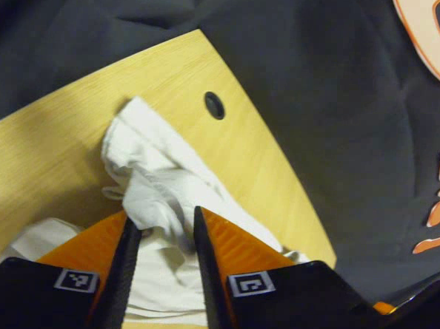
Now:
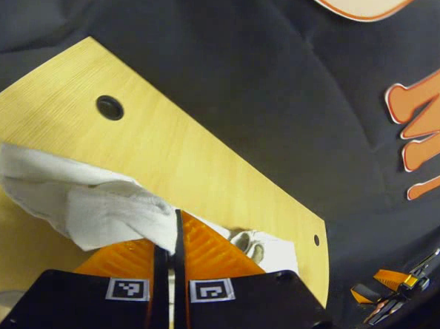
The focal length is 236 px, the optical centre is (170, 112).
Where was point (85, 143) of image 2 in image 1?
[193, 135]
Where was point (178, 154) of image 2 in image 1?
[258, 167]
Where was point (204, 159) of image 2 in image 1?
[276, 176]
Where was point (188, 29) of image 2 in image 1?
[306, 50]
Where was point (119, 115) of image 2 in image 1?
[221, 115]
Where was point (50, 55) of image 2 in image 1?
[162, 36]
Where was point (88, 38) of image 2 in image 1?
[198, 31]
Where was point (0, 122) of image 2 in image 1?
[113, 91]
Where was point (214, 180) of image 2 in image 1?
[278, 199]
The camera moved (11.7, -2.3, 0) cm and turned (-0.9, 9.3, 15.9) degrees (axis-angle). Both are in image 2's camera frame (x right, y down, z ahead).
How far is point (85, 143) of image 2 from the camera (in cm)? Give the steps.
Match in image 1: (193, 135)
Lens distortion: too large to triangulate
Depth ≈ 35.2 cm
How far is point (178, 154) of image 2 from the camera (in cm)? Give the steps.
Match in image 1: (258, 167)
Lens distortion: too large to triangulate
Depth ≈ 47.5 cm
